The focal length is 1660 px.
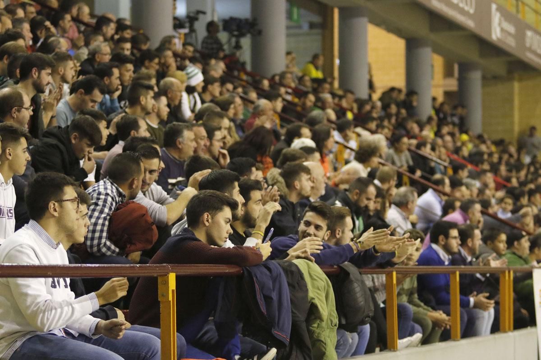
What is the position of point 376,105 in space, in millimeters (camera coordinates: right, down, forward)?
(1890, -1334, 29596)

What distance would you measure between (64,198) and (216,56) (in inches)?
810

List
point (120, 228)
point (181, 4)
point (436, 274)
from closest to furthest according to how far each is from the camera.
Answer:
point (120, 228), point (436, 274), point (181, 4)

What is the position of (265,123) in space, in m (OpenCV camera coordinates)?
(-0.05, -0.58, 16.89)

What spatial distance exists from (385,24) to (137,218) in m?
26.1

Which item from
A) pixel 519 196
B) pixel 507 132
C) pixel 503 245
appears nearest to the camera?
pixel 503 245

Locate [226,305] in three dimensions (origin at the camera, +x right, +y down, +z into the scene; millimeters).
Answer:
(-201, 582, 7641)

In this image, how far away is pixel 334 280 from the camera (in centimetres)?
935

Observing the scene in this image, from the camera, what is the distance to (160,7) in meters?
22.6

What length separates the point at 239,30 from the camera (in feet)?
96.7

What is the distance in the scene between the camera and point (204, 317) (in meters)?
7.77

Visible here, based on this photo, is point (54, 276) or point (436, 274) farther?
point (436, 274)

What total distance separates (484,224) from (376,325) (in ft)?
31.0

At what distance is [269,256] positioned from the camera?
946 cm

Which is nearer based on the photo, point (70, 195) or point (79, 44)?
point (70, 195)

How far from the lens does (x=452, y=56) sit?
40267mm

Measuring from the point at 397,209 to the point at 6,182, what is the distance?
7491 mm

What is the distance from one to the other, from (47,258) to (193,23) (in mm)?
23635

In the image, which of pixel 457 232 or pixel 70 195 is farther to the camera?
pixel 457 232

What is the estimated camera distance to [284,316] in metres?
7.80

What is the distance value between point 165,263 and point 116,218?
156cm

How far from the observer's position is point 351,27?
31417 mm

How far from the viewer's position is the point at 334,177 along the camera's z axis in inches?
645
